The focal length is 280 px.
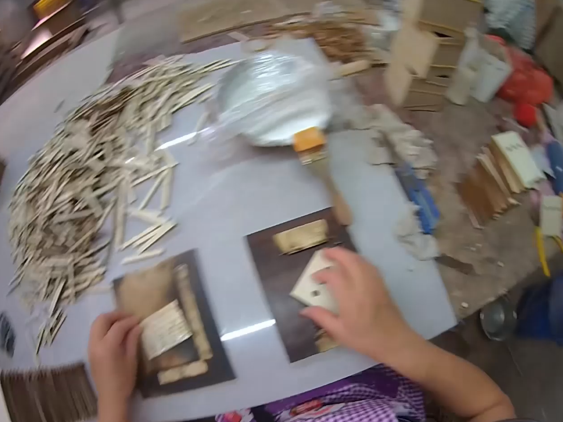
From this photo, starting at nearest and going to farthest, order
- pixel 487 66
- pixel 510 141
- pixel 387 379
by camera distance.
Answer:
pixel 510 141 < pixel 387 379 < pixel 487 66

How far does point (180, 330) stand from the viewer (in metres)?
0.341

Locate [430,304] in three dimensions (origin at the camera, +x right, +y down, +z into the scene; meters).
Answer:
(0.219, 0.136, 0.346)

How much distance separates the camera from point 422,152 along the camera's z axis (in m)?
0.437

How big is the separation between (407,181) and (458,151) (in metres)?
0.165

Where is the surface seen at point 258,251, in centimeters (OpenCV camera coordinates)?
(-3.2, 5.6, 38.6)

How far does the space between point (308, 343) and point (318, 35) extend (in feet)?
2.237

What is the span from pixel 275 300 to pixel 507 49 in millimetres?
786

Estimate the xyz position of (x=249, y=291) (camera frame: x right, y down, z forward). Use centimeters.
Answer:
(-4.5, 10.9, 36.4)

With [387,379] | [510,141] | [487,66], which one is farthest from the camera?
[487,66]

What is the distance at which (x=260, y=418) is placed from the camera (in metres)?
0.347

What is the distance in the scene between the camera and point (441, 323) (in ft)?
1.112

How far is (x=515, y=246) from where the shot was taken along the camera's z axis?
0.383 metres

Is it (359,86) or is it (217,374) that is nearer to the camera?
(217,374)

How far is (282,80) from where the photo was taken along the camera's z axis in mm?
427

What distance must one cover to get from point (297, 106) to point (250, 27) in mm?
424

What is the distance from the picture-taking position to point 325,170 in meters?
0.400

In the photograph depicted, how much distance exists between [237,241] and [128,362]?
23.6cm

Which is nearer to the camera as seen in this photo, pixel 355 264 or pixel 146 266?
pixel 355 264

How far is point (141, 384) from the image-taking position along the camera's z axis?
0.310 m

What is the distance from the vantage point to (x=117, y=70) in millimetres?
605

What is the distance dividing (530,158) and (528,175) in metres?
0.040
